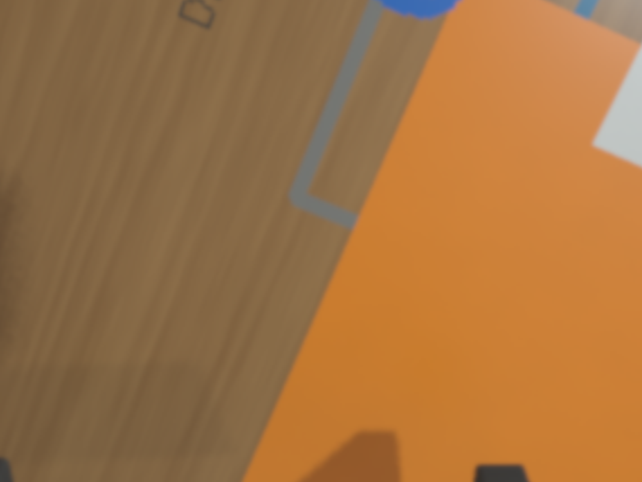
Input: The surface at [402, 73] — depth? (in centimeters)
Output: Looks like 12.4 cm.
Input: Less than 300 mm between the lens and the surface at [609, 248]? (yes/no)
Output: yes
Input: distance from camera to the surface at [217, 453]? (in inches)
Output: Looks like 5.4 in.
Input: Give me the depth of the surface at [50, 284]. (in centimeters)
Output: The surface at [50, 284] sits about 13.1 cm away.
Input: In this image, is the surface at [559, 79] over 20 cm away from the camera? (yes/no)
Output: no
